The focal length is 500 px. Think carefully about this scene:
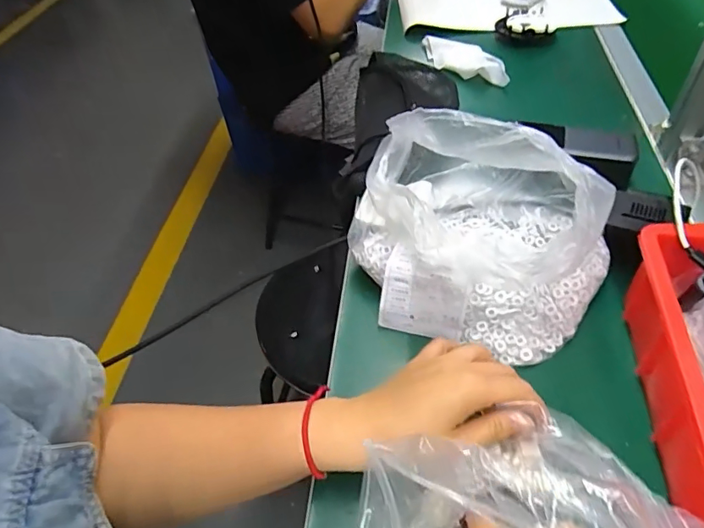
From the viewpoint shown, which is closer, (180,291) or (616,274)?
(616,274)

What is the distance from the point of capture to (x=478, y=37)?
81.3 cm

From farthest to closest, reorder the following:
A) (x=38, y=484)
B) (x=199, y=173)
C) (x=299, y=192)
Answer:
(x=199, y=173) → (x=299, y=192) → (x=38, y=484)

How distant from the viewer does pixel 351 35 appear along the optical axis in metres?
1.154

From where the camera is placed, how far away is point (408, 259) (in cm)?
43.6

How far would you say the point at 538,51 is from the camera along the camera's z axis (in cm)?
77.7

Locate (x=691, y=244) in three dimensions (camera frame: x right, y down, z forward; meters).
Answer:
(0.266, -0.015, 0.391)

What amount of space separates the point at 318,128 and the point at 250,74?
0.389 meters

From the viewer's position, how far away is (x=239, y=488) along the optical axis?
14.14 inches

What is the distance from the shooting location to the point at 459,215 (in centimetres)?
48.6

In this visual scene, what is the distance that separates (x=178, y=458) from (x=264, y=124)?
54.24 inches

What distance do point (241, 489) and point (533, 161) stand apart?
32.8 centimetres

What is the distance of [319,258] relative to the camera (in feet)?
2.936

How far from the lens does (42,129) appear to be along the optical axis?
5.979ft

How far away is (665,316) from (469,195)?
7.48 inches

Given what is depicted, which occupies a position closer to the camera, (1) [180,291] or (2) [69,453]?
(2) [69,453]

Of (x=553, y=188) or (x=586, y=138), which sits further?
(x=586, y=138)

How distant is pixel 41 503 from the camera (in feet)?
0.828

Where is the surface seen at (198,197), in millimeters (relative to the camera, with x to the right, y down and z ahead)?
(-525, -227, 1708)

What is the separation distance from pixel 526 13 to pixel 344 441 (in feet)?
2.543

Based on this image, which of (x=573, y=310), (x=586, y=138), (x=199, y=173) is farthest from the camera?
(x=199, y=173)

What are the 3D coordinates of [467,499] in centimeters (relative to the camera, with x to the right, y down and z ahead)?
(5.9, 12.1, 25.6)

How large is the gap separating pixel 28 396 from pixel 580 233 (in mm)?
340
